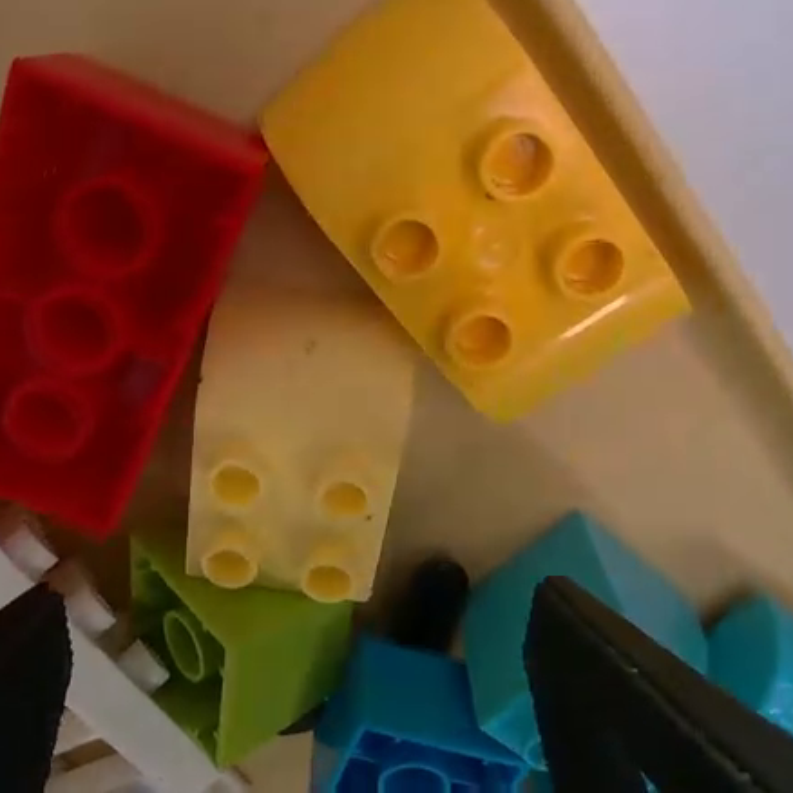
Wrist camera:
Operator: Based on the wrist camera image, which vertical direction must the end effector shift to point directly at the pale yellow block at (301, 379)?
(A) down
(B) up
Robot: (B) up
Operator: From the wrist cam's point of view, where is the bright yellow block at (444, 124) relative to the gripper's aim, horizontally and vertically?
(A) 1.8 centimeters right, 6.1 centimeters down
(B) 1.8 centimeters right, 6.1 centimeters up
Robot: (B) 1.8 centimeters right, 6.1 centimeters up
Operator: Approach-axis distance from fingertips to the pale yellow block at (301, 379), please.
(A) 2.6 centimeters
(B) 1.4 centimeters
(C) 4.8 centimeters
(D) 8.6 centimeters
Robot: (A) 2.6 centimeters
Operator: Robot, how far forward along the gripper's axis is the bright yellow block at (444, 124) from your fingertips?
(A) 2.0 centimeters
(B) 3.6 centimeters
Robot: (A) 2.0 centimeters
